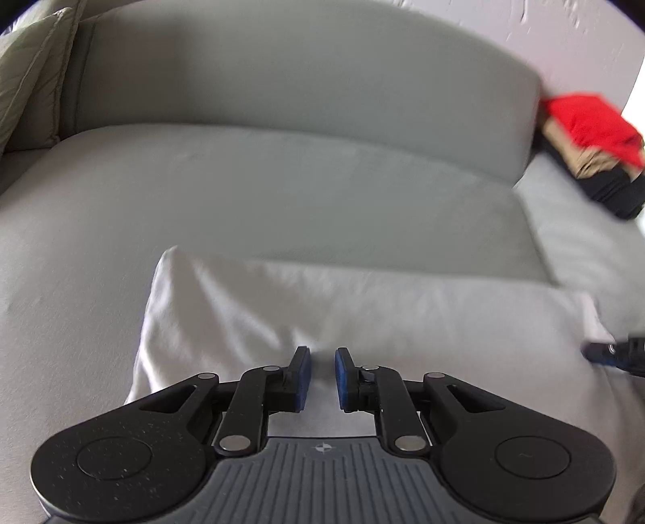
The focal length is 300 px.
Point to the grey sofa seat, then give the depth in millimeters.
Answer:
[241,193], 273 millimeters

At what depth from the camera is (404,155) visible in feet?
1.31

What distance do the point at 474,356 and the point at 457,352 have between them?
1.5cm

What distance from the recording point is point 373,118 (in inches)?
15.81

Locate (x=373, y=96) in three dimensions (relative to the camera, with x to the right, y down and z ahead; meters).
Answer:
(0.074, -0.287, 0.386)

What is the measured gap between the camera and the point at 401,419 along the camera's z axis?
0.07 metres

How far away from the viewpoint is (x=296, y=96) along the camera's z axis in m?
0.39

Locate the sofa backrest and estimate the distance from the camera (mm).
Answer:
[281,81], 375 mm

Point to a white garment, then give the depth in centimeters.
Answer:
[363, 315], 20.1 centimeters

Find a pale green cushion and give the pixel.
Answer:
(28, 72)

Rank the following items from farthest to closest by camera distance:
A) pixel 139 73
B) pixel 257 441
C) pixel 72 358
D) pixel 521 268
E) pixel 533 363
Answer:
1. pixel 139 73
2. pixel 521 268
3. pixel 533 363
4. pixel 72 358
5. pixel 257 441

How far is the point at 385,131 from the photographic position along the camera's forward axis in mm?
411

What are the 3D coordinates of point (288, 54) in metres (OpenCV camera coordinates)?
(-0.056, -0.353, 0.354)

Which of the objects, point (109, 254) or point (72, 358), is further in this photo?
point (109, 254)

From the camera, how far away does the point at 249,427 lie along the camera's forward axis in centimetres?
6.6

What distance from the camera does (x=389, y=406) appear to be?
0.256 ft

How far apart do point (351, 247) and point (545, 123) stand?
0.49 m

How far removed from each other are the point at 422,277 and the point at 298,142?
0.823 ft

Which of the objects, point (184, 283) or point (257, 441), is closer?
point (257, 441)

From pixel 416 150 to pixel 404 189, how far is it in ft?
0.46

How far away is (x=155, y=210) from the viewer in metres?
0.24
